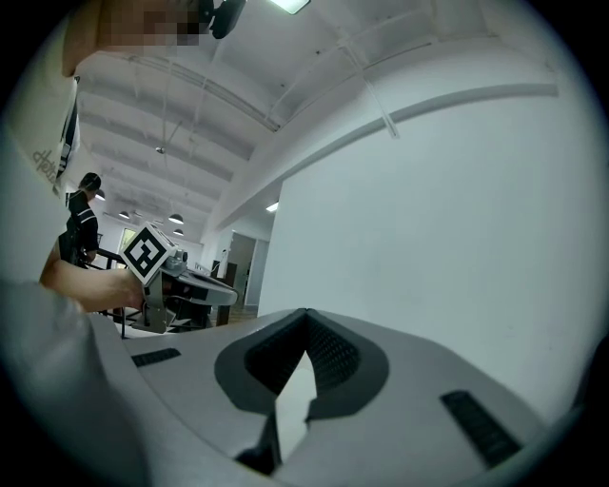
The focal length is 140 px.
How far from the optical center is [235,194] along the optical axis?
2.528m

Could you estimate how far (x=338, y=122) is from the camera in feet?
2.924

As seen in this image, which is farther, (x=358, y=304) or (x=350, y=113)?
(x=350, y=113)

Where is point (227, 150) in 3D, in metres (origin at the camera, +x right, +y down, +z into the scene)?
(-1.562, -1.876, 2.463)

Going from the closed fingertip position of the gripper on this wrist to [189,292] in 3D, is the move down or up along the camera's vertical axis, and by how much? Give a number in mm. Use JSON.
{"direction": "down", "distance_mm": 21}

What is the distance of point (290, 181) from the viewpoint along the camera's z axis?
122.2 cm

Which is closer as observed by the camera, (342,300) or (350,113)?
(342,300)

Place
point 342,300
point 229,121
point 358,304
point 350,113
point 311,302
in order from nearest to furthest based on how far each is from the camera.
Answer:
point 358,304, point 342,300, point 311,302, point 350,113, point 229,121

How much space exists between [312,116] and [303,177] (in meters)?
0.834

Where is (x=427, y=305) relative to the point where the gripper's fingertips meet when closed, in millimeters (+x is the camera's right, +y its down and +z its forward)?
(404, 152, 249)

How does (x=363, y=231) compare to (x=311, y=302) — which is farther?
(x=311, y=302)

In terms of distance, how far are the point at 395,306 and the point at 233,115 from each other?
3.172m

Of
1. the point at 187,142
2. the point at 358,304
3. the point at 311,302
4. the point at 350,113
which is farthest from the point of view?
the point at 187,142

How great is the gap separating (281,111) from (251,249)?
3830 mm

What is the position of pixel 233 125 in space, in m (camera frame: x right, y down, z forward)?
(-1.299, -2.160, 2.064)

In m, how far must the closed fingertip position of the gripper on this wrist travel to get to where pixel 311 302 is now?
0.645

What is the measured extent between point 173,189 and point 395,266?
19.481 ft

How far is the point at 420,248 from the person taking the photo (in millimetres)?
424

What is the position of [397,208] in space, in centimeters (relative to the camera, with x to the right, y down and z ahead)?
(37.8, -13.5, 51.8)

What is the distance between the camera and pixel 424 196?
44.4 centimetres

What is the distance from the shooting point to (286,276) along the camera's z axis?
89.1 cm

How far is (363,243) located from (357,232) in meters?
0.063

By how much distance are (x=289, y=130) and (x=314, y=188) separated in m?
1.234

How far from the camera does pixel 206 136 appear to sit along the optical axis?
2.096m

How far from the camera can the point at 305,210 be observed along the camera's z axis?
94.4 cm

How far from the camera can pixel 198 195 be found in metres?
4.027

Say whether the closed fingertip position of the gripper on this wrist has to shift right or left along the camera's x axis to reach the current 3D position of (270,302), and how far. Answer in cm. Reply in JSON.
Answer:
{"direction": "left", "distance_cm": 22.3}
